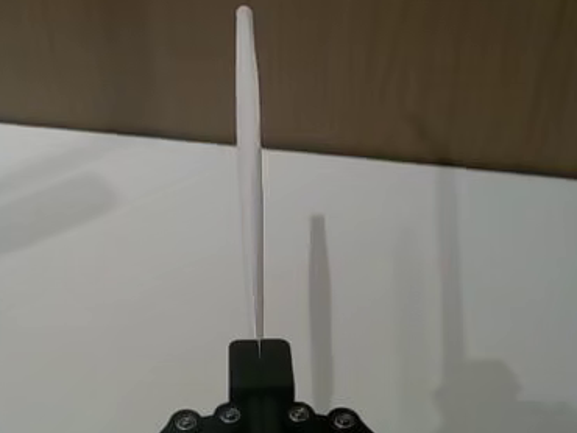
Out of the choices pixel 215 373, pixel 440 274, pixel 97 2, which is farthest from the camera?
pixel 97 2

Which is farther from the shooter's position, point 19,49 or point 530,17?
point 19,49

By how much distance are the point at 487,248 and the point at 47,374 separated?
24.4 cm

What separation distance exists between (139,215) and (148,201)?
0.01 m

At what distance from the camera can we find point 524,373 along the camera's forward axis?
0.964 ft

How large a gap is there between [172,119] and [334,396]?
0.24 metres

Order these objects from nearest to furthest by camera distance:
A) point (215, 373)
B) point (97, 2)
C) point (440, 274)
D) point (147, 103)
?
1. point (215, 373)
2. point (440, 274)
3. point (97, 2)
4. point (147, 103)

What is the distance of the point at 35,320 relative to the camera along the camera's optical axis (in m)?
0.30

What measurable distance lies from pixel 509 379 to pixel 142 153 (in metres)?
0.26

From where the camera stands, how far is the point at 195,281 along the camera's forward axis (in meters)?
0.33

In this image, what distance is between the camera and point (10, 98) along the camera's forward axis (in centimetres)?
44.1

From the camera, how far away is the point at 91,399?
26.7 centimetres

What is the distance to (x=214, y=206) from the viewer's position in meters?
0.38

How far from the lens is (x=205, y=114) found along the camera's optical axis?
42.8 cm

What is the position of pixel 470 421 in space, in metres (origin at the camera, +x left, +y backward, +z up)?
(-0.078, -0.273, -0.089)

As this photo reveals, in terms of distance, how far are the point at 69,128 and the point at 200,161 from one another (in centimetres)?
11.9

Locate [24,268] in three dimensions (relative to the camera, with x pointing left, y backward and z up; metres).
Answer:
(0.145, -0.322, -0.029)

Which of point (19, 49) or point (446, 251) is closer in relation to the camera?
point (446, 251)

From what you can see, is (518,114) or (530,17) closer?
(530,17)

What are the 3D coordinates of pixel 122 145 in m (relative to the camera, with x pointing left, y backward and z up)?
(0.115, -0.415, 0.049)

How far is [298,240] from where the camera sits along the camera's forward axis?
1.162 feet

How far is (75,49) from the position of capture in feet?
1.34

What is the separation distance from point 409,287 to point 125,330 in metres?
0.15
